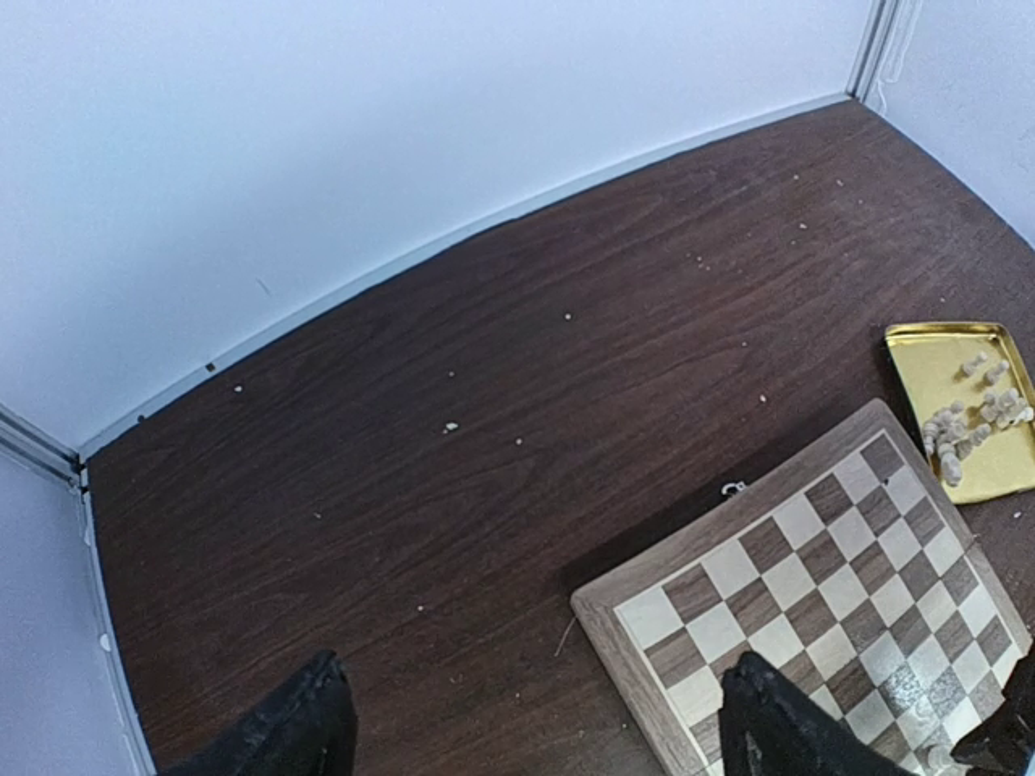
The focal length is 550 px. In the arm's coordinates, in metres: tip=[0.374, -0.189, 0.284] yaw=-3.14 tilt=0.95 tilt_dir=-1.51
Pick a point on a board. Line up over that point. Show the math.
Board: pixel (843, 569)
Spot straight below the gripper: (569, 690)
Offset right in the picture ≈ 0.191 m
Offset up in the picture ≈ 0.065 m
Picture right, in the arm's axes = (cos(yaw), sin(yaw)) = (cos(-3.14), sin(-3.14)) = (-1.000, -0.002)
Picture up, in the arm's axes = (-sin(yaw), cos(yaw)) = (0.002, -1.000)
Move = offset right * picture right + offset up * picture up = 0.191 * (-1.000, -0.002) + 0.065 * (0.002, -1.000) = (-0.191, -0.065) m
Target = tip + move = (0.374, -0.189) + (-0.191, -0.065) = (0.183, -0.254) m
Length of the move = sqrt((-0.191)^2 + (-0.065)^2) = 0.202 m
Lined up already (within 0.02 m)? 0.202 >= 0.02, so no
